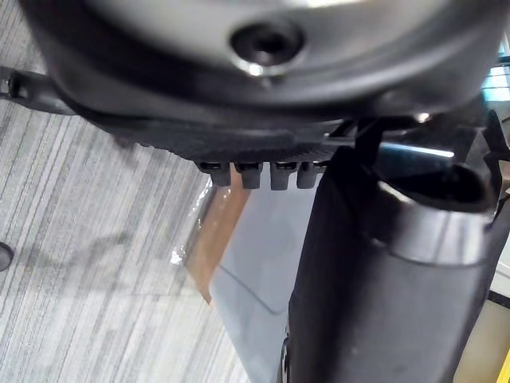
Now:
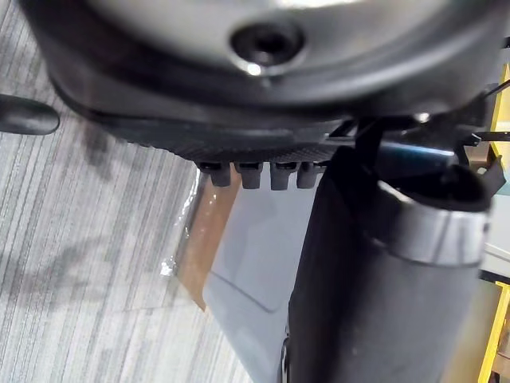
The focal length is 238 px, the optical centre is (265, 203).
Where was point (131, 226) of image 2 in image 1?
[146, 212]
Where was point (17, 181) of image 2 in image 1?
[42, 158]
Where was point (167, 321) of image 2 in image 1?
[172, 309]
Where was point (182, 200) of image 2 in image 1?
[197, 192]
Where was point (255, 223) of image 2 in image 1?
[267, 222]
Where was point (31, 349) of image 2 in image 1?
[40, 322]
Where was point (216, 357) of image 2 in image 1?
[216, 351]
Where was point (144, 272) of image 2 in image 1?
[155, 258]
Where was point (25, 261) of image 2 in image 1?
[43, 236]
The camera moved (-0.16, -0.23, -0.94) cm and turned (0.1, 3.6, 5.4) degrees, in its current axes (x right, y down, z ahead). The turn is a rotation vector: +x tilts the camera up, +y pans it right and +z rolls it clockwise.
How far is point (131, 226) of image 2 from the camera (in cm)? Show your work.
In image 1: (146, 212)
Lens distortion: small
Without the rotation = (146, 212) rotated by (-0.1, -3.6, -5.4) degrees = (128, 225)
Shift in x = 128 - 131 = -3 px, too small to triangulate
Depth ≈ 61.8 cm
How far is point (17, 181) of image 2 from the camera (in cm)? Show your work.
In image 1: (42, 158)
Lens distortion: small
Without the rotation = (42, 158) rotated by (-0.1, -3.6, -5.4) degrees = (9, 179)
Shift in x = 9 - 17 = -8 px, too small to triangulate
Depth ≈ 47.0 cm
